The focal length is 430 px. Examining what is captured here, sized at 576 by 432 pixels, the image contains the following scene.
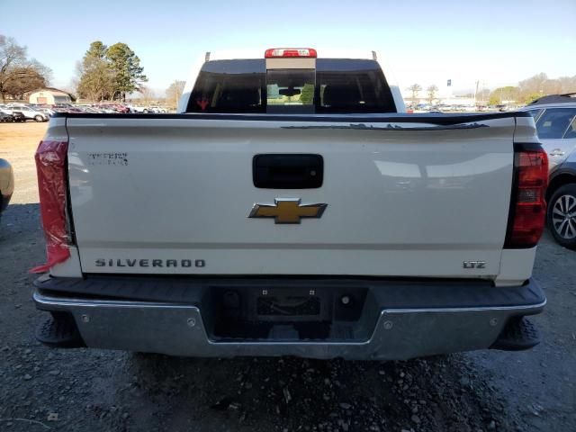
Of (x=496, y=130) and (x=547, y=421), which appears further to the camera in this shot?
(x=547, y=421)

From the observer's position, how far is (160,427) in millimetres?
2416

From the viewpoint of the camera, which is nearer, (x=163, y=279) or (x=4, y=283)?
(x=163, y=279)

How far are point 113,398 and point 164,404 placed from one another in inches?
13.2

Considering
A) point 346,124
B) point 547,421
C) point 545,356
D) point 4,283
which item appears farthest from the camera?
point 4,283

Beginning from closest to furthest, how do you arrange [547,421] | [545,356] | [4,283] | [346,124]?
[346,124] < [547,421] < [545,356] < [4,283]

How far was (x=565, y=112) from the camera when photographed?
621cm

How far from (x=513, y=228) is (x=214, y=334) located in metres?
1.51

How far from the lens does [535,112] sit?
6746 millimetres

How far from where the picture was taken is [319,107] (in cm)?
439

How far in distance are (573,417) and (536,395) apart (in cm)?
23

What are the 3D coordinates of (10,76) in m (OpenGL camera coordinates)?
(-48.54, 24.46, -74.31)

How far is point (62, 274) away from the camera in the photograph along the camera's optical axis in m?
2.09

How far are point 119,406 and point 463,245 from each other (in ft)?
7.24

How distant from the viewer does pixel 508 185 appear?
1.94 meters

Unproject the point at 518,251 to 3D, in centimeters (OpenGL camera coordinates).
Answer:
(110, -17, -203)

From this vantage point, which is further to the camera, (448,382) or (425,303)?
(448,382)

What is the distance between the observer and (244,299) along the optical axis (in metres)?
2.13

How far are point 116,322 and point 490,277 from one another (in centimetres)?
181

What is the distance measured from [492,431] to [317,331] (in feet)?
4.05

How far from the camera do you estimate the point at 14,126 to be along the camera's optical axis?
3541 centimetres

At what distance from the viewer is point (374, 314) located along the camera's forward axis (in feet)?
6.56

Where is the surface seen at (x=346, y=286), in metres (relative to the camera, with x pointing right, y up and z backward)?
(0.29, -0.35, -2.09)
